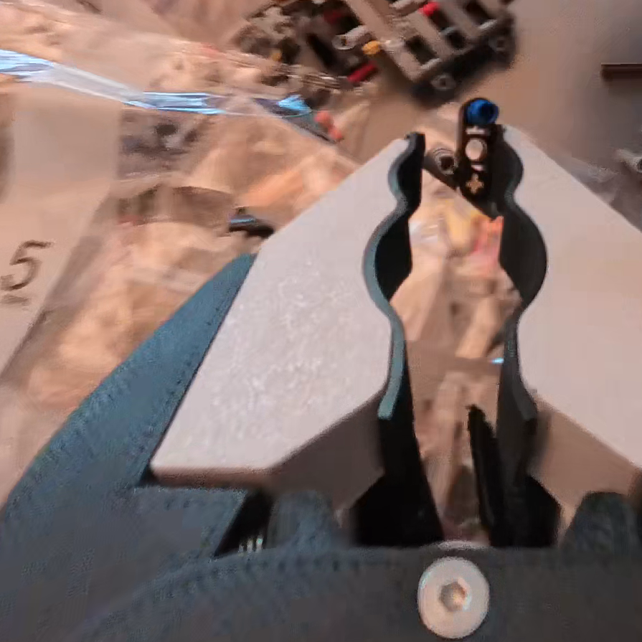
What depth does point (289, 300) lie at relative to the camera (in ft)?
0.293

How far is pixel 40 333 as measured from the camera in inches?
9.54

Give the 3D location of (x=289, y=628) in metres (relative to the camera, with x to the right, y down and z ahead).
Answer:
(-0.001, 0.024, 0.056)

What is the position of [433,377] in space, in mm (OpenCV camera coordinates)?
(40, 18, 203)

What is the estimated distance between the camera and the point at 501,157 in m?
0.115

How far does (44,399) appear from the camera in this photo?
0.228 metres

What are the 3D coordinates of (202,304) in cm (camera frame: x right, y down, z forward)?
(-1.6, -0.4, 9.2)

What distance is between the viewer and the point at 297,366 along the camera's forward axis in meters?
0.080

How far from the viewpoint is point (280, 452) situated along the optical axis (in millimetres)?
72

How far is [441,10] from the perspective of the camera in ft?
0.754

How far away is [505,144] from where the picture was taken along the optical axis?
113mm

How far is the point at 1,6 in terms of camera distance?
27.3 cm
